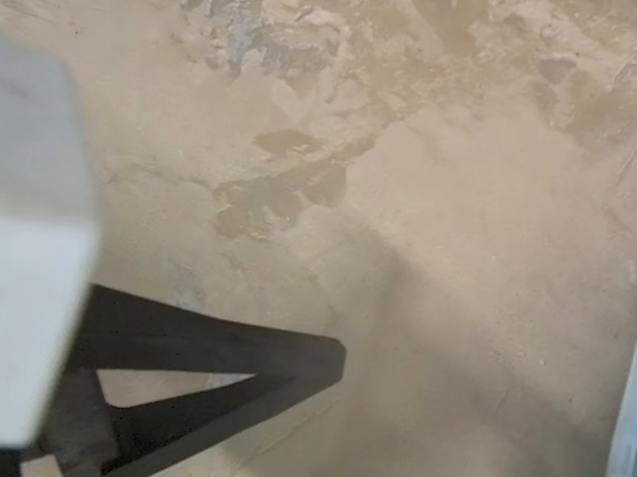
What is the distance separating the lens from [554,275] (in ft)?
0.648

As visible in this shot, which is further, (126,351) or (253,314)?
(253,314)

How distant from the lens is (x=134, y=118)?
291 mm

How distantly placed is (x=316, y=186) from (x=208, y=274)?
0.179 feet

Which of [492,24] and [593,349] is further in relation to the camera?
[492,24]

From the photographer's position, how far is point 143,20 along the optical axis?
0.308m

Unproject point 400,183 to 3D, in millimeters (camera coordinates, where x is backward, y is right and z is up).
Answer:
(-234, 35, 21)

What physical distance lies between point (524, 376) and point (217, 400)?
0.103 metres

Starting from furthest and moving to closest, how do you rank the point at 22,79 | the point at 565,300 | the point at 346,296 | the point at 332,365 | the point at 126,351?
the point at 346,296 → the point at 565,300 → the point at 332,365 → the point at 126,351 → the point at 22,79

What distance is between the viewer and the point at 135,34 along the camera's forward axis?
30.7 centimetres

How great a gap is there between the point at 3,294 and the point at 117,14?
0.284 meters

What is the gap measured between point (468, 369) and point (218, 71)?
171 millimetres

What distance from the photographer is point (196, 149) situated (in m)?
0.274

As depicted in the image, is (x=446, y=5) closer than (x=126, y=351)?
No

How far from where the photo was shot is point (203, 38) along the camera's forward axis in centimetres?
29.3

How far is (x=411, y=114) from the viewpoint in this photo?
243 mm

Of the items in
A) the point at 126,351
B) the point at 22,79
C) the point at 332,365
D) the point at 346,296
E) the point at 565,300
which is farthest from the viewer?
the point at 346,296

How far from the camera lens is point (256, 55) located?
28.0 cm

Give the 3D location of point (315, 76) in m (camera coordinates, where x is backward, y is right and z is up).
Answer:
(-0.266, 0.002, 0.065)

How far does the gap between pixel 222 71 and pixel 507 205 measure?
143 mm

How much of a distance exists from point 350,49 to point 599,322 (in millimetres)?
157

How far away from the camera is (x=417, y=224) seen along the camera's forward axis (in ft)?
0.738

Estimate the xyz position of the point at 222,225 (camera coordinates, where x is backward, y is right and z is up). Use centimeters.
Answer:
(-25.7, -3.6, 0.3)
